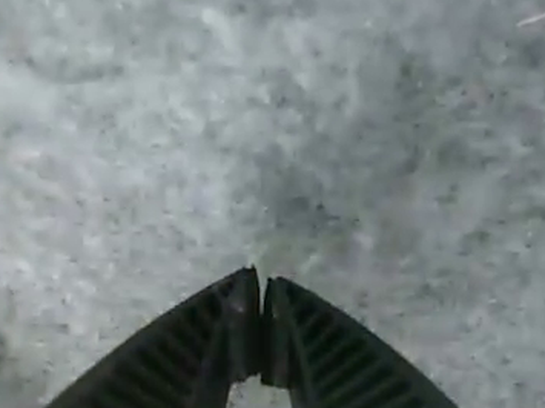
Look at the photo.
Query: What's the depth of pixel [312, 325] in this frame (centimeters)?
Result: 11.2cm.
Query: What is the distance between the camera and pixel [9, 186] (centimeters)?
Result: 12.8cm.
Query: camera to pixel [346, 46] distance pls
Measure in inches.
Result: 4.6in.
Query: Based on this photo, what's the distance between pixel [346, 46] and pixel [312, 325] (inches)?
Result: 1.9in.
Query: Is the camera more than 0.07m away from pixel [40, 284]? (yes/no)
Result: Yes.
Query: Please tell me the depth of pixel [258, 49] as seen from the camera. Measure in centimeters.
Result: 11.7cm.
